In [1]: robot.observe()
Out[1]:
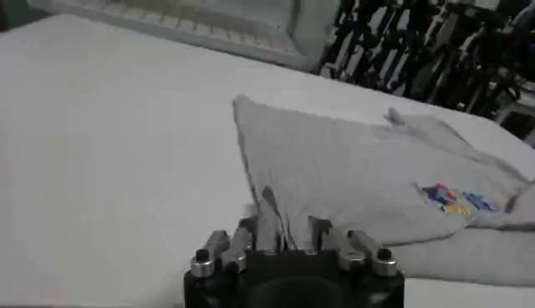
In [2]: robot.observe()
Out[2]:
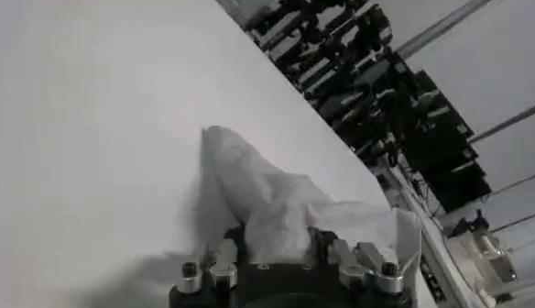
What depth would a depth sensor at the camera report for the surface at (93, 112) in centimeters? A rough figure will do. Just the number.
18
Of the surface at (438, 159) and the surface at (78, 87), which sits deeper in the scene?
surface at (438, 159)
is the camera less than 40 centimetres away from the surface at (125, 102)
Yes.
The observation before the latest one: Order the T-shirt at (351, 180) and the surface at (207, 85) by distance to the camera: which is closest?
T-shirt at (351, 180)
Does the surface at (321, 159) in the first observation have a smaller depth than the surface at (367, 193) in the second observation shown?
Yes.
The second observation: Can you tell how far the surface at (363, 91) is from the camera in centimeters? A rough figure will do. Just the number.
143
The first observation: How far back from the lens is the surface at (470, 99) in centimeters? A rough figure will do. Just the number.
144
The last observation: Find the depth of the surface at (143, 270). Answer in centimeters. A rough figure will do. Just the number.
15
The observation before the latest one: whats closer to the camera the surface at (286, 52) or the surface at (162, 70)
surface at (162, 70)
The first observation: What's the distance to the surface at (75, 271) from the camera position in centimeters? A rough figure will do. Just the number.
20
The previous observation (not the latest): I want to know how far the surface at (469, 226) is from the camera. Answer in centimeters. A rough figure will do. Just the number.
36
